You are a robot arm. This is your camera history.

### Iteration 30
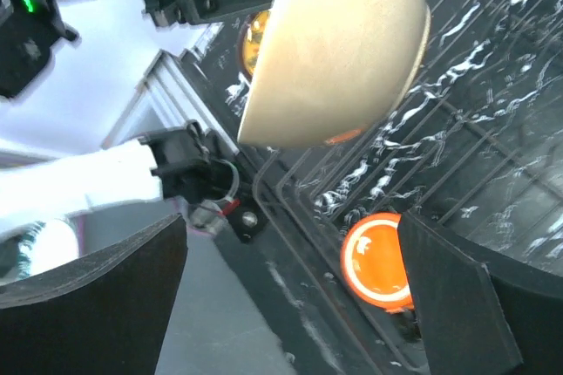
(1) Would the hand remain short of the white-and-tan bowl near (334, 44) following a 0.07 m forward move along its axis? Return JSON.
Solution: {"value": false}
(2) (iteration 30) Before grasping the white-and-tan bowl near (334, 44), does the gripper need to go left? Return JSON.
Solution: {"value": false}

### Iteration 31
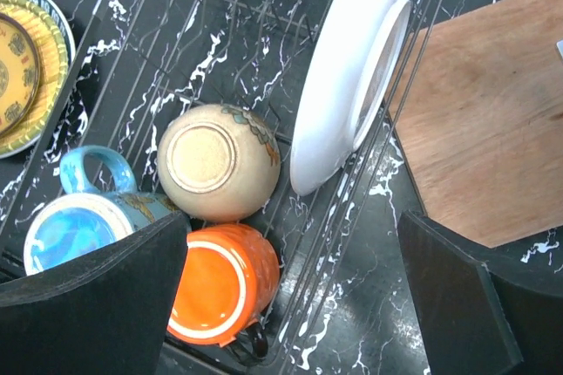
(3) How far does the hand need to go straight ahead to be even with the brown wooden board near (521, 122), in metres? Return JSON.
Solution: {"value_m": 0.177}
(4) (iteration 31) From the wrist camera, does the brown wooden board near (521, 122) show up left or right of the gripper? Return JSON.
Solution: {"value": "right"}

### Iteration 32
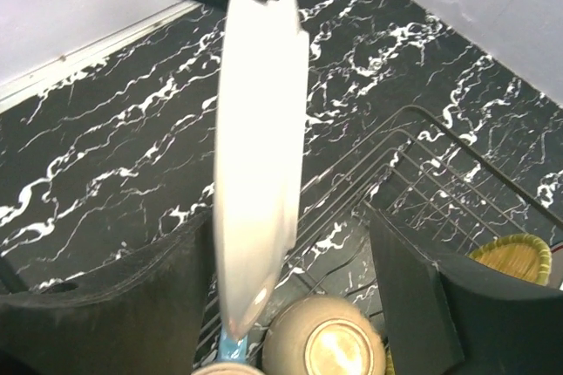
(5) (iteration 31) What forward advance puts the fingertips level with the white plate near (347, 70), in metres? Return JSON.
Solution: {"value_m": 0.093}
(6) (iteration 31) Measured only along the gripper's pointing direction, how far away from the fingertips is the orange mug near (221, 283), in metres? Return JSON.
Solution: {"value_m": 0.032}
